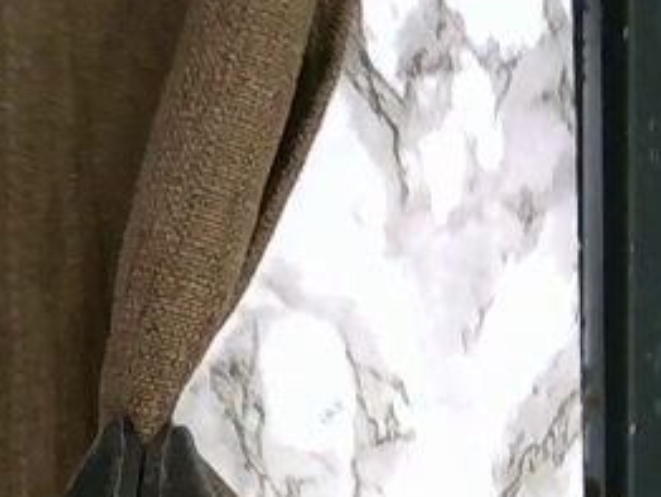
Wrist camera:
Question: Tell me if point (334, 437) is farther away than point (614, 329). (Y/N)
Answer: N

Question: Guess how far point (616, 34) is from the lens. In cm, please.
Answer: 30 cm

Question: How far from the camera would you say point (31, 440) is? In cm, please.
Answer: 19 cm

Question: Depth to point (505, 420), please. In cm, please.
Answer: 28 cm

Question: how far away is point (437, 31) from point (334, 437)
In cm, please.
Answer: 11 cm

